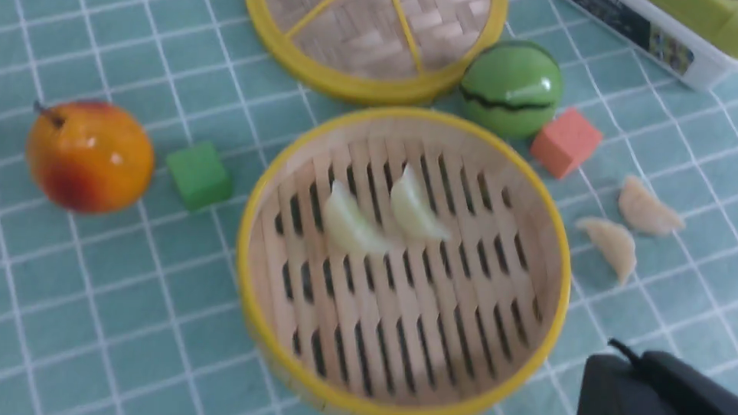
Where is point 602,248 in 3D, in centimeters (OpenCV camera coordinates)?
(17.7, 3.1, 52.7)

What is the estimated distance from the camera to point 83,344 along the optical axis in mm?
462

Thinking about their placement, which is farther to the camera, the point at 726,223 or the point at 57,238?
the point at 726,223

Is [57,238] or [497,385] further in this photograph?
[57,238]

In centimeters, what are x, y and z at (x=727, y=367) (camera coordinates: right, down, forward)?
(25.9, 11.6, 50.1)

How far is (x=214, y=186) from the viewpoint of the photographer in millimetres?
485

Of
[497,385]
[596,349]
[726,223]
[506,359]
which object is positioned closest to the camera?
[497,385]

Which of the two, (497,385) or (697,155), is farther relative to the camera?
(697,155)

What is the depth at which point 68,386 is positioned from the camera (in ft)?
1.478

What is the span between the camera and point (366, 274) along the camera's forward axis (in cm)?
47.6

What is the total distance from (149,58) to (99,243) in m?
0.158

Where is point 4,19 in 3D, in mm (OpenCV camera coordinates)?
(-290, -149, 554)

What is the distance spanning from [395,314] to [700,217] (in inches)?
10.40

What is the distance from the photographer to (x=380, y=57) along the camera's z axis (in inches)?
21.62

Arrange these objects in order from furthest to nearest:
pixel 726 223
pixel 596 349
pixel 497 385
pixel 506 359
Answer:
pixel 726 223 > pixel 596 349 > pixel 506 359 > pixel 497 385

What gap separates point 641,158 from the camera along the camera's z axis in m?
0.563

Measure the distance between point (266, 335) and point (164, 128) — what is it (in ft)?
0.675

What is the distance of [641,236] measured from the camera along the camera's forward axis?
0.536 metres

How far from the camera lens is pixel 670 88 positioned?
1.943ft

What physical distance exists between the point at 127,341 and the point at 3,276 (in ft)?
0.322

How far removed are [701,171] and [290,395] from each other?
37.0 cm

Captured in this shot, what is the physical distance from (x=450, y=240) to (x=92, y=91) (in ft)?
0.978

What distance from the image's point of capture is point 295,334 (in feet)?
1.480
